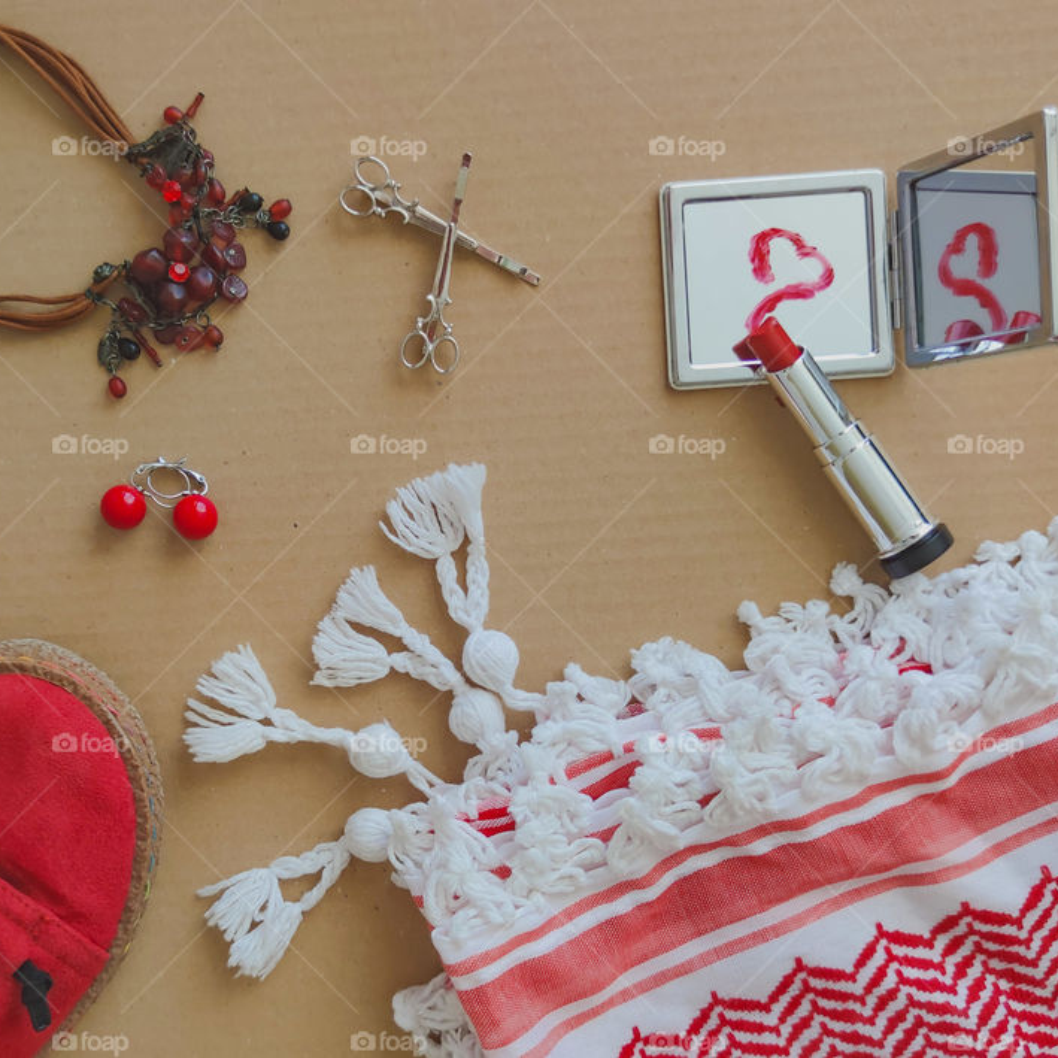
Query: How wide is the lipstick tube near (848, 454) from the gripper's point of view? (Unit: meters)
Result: Around 0.016 m
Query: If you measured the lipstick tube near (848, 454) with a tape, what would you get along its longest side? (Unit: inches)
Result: Around 3.2 in
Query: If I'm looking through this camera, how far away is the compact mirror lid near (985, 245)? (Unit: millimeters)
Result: Around 388 mm
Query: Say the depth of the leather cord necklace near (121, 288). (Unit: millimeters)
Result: Around 422 mm
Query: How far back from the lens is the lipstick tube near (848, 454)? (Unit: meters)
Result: Around 0.390 m
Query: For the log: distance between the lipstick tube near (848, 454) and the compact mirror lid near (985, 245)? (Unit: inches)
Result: Around 2.7 in
